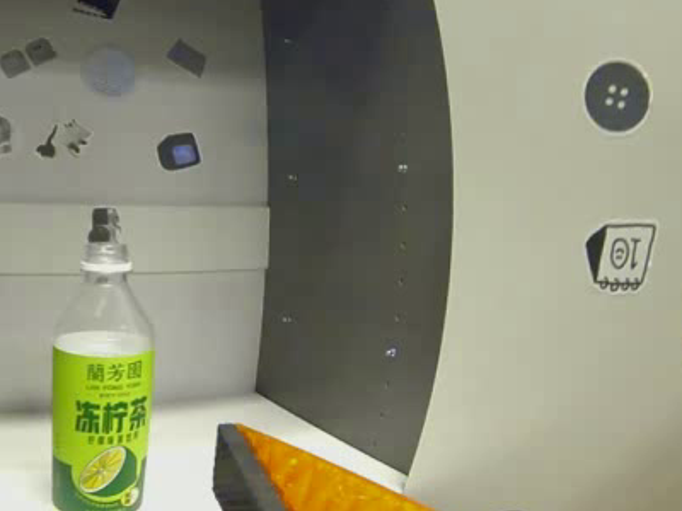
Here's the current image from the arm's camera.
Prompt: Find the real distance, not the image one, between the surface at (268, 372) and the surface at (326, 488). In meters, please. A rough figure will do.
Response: about 0.50m

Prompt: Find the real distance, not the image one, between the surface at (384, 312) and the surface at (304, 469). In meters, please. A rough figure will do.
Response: about 0.33m

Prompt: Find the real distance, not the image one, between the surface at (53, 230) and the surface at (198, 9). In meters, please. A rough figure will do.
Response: about 0.34m

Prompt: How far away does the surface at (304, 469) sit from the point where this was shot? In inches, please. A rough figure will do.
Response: about 5in

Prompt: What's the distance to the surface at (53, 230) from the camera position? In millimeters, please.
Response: about 470mm

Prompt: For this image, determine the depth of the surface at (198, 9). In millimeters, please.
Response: about 561mm

